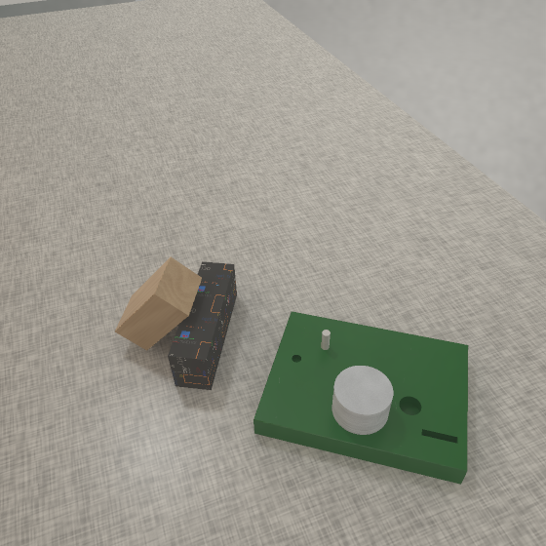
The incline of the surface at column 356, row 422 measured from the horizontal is 90 degrees.
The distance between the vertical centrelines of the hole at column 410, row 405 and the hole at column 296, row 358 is 10.0 cm.
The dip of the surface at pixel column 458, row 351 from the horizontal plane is 0 degrees.
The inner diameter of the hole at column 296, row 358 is 0.8 cm.
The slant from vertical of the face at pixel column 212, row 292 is 90 degrees.
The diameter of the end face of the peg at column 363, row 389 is 4.4 cm.
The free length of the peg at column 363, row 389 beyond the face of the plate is 2.7 cm.
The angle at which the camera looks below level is 43 degrees.
